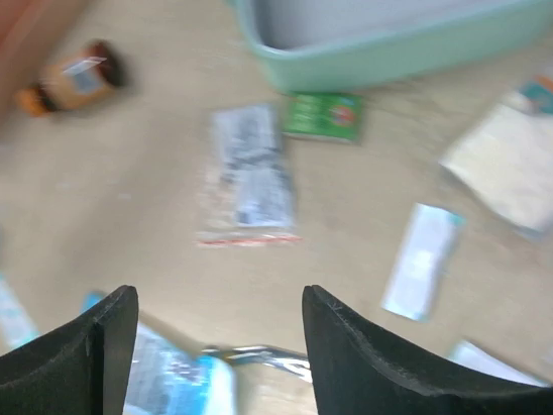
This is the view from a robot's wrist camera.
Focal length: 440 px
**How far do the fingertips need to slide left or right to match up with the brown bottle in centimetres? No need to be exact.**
left by 13 cm

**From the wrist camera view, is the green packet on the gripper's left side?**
nope

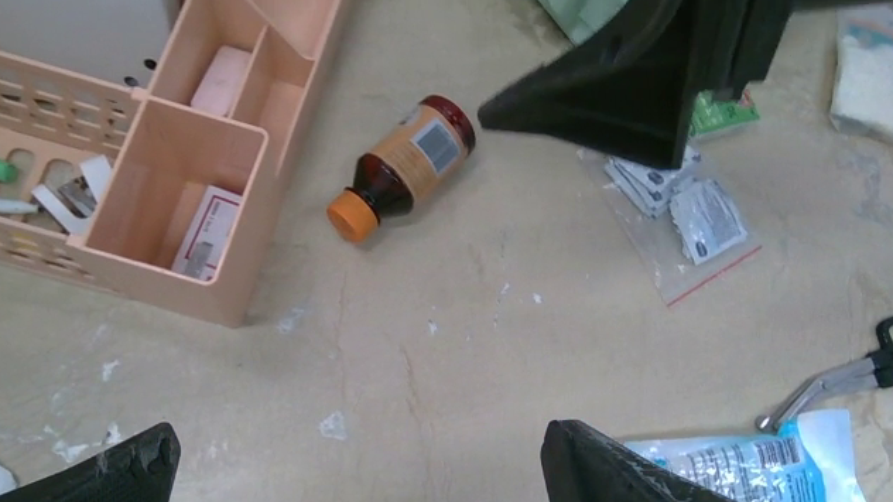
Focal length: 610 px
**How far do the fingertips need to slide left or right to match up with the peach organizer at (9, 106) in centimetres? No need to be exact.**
left by 21 cm

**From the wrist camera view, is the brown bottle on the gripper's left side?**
nope

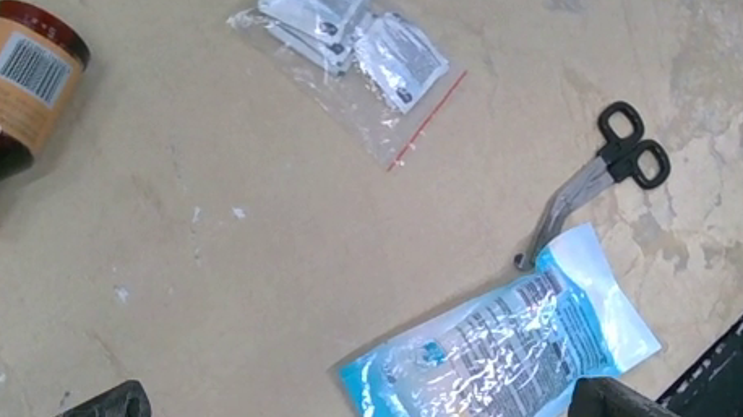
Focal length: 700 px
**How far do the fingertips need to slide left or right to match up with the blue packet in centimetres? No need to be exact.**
right by 4 cm

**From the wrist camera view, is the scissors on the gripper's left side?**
nope

